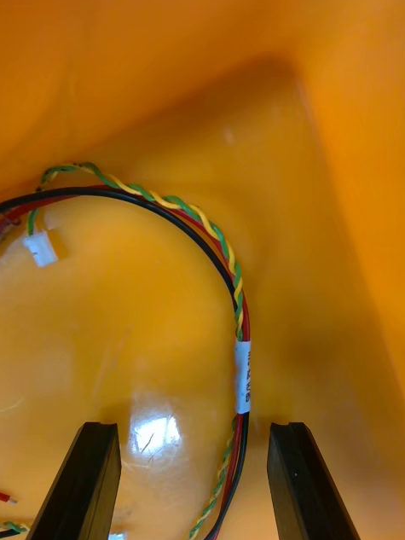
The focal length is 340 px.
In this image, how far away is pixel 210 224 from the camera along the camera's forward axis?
0.085 m

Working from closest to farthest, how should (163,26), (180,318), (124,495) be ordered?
1. (163,26)
2. (180,318)
3. (124,495)

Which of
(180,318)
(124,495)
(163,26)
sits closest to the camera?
(163,26)

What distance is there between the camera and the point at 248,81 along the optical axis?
0.076 meters

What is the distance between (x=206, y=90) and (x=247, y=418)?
92mm

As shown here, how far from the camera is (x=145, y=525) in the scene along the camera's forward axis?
0.120 meters

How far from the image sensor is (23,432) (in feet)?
0.340

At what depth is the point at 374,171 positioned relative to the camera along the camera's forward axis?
8.4cm

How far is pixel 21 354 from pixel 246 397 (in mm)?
66

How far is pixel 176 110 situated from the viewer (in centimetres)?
7.7

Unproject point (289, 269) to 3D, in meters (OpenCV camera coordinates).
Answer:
(0.023, 0.000, 0.090)

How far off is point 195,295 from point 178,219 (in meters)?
0.021

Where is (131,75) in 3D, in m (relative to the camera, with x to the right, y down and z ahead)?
(-0.016, -0.044, 0.075)

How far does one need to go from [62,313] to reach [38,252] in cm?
1.9

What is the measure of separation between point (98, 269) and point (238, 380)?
5.0cm

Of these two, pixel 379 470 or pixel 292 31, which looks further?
pixel 379 470

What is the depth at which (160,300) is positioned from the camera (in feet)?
0.300

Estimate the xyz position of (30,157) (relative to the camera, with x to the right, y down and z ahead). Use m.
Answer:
(-0.042, -0.027, 0.080)

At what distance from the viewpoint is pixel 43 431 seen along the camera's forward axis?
0.104 metres

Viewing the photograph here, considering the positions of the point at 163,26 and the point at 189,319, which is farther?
the point at 189,319

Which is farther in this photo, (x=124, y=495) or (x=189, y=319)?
(x=124, y=495)

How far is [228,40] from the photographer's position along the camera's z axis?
74 millimetres

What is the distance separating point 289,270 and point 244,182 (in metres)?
0.026
